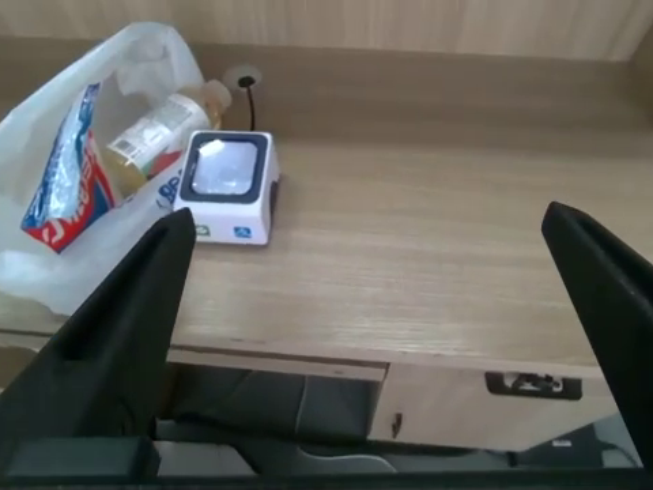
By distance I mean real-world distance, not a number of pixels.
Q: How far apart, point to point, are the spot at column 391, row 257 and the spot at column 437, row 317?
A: Roughly 0.067 m
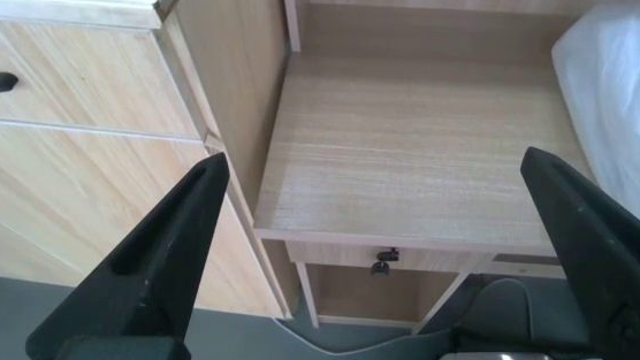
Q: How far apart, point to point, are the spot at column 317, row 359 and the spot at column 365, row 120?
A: Roughly 0.653 m
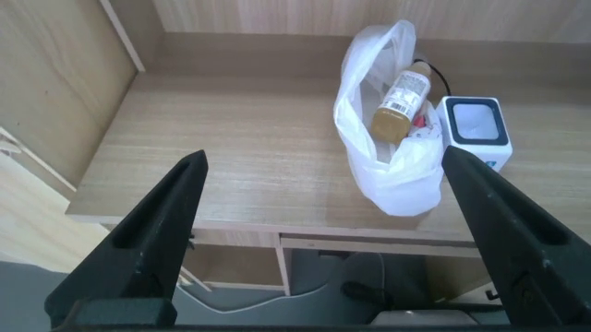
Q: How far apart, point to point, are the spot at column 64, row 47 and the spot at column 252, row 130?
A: Roughly 0.270 m
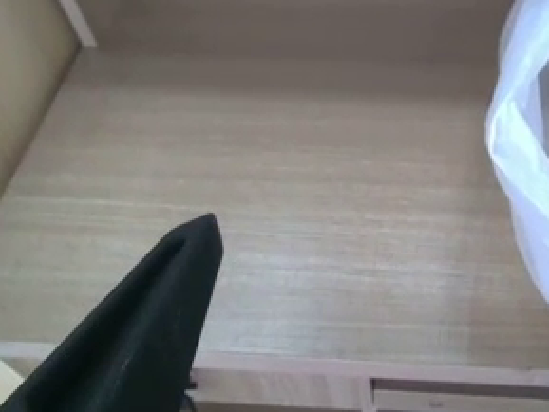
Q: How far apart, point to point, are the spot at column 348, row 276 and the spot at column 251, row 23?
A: Roughly 0.289 m
